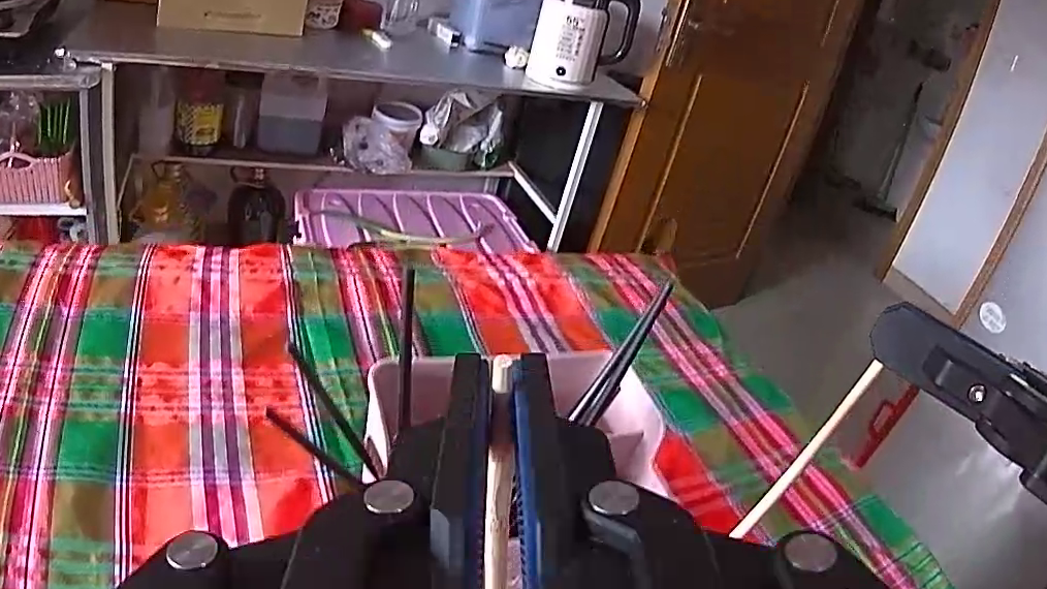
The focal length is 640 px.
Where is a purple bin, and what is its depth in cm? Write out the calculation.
Location: (410, 219)
Edge pixels: (295, 213), (519, 223)
Apparent size = √((519 - 295)² + (223 - 213)²) = 224 px
Actual size ≈ 54.5 cm
Depth = focal length · actual size / apparent size = 640 · 54.5 / 224 = 155.7 cm
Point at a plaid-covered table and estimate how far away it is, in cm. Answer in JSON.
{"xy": [98, 414], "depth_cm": 36.1}
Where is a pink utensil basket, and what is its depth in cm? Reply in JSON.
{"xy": [640, 429], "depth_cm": 33.1}
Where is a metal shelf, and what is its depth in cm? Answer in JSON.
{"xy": [346, 64], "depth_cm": 115.1}
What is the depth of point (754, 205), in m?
1.893
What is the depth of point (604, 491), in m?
0.079
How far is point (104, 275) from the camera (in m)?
0.481
